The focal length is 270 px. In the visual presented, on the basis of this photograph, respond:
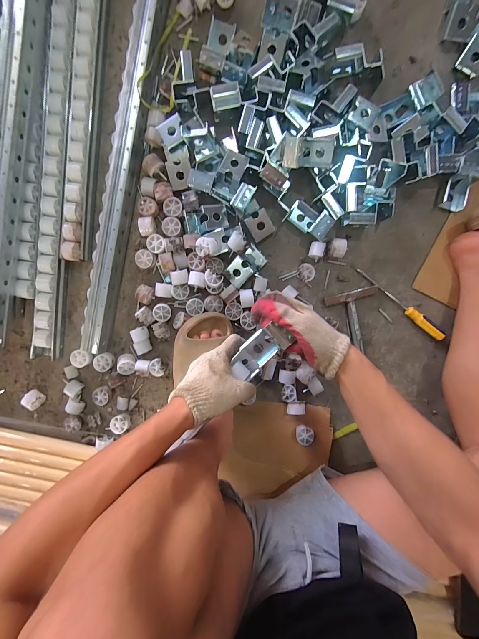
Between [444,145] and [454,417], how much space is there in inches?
20.06

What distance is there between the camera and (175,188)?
0.522 meters

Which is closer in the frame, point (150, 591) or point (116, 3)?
point (150, 591)

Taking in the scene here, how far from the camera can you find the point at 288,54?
1.599ft

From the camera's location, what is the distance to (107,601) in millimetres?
162

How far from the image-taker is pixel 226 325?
52.1 cm

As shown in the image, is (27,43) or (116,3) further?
(116,3)

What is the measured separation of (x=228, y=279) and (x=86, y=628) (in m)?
0.466

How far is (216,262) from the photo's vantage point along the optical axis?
532 millimetres

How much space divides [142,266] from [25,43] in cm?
39.0

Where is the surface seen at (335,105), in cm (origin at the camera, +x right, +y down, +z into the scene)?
(17.3, -38.4, 49.2)

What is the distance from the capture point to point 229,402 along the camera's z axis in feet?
1.175

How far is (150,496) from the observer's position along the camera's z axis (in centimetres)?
25.5

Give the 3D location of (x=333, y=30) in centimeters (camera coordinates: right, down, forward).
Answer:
(17.1, -52.8, 50.0)

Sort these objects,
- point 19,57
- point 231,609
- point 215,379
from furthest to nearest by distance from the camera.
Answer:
1. point 19,57
2. point 215,379
3. point 231,609

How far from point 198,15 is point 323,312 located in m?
0.602

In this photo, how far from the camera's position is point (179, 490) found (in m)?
0.279

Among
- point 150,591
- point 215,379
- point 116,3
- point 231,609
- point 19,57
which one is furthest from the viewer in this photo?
point 116,3

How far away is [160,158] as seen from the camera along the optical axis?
515 mm

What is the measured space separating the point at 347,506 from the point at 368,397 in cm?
23.6

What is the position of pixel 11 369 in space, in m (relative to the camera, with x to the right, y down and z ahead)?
(-0.482, 0.106, 0.580)

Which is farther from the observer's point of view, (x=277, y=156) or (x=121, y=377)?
(x=121, y=377)

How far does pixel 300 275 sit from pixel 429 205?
286mm
